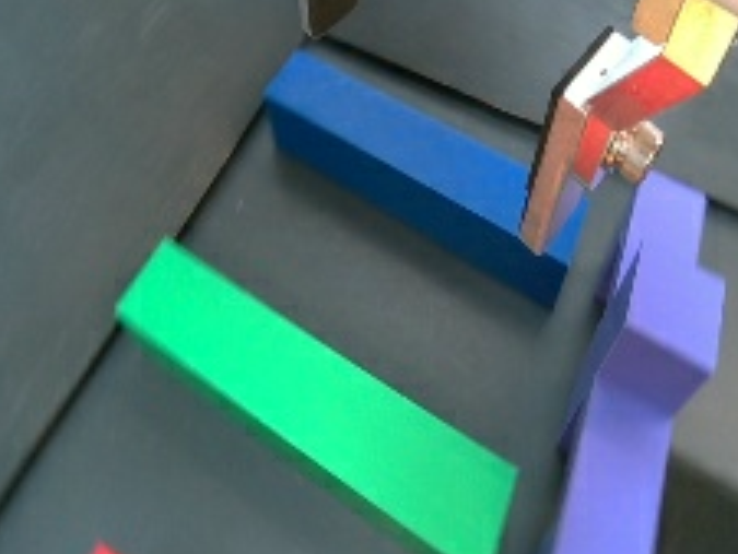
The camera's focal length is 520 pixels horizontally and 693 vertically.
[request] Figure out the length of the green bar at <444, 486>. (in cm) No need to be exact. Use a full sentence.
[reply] At its longest, the green bar at <444, 486> measures roughly 20 centimeters.
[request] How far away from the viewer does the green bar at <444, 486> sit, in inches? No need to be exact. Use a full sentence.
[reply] The distance from the camera to the green bar at <444, 486> is 8 inches.
